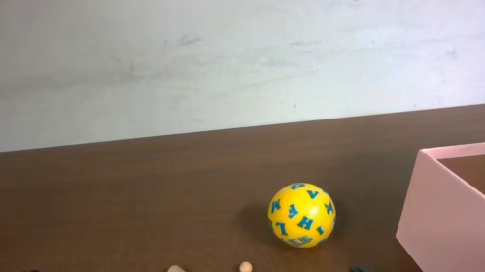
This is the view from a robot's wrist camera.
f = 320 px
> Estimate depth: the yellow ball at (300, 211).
Roughly 31.4 centimeters.
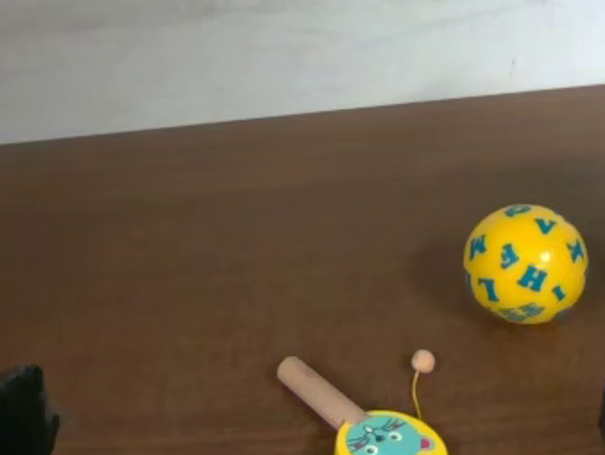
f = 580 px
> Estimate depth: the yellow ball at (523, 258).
Roughly 29.8 centimeters.
